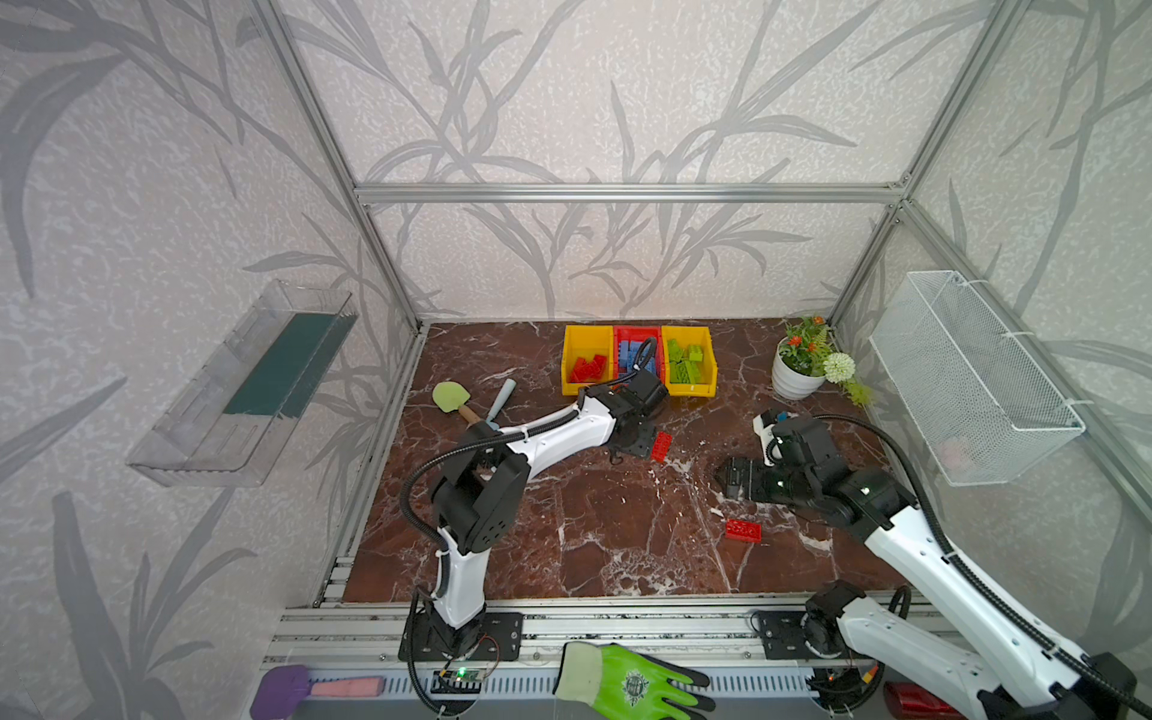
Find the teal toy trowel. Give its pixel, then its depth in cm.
(507, 387), 106.3 cm
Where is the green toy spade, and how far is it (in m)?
(449, 397), 1.071 m
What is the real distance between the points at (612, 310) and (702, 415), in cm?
40.0
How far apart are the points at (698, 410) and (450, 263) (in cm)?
71.7
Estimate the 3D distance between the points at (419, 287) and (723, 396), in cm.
84.1
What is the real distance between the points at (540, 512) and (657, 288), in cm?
64.6
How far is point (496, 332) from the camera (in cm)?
121.4
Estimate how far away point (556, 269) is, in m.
1.141
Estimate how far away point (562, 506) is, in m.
0.902
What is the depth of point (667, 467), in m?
0.954
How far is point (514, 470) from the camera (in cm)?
49.2
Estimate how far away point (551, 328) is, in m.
1.219
